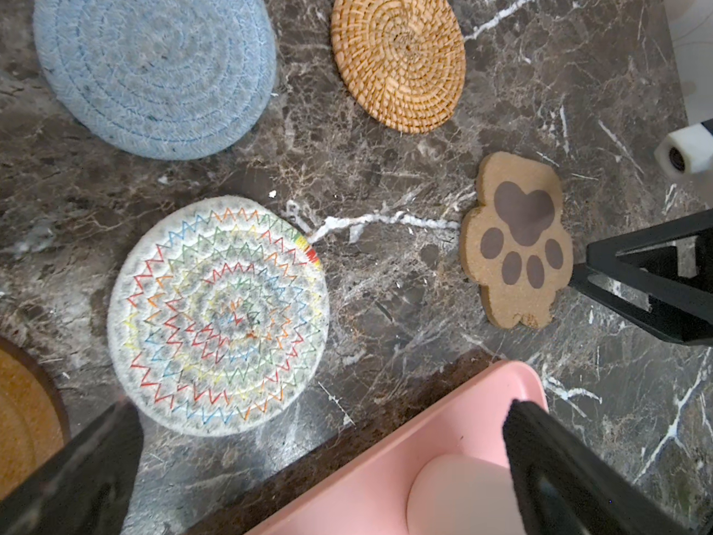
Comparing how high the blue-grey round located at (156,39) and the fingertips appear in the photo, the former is higher.
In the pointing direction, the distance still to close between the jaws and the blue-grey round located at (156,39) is 12.8 cm.
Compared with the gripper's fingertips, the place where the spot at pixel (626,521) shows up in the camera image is lower.
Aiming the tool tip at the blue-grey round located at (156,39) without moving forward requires 7.9 cm to the left and 7.8 cm up.
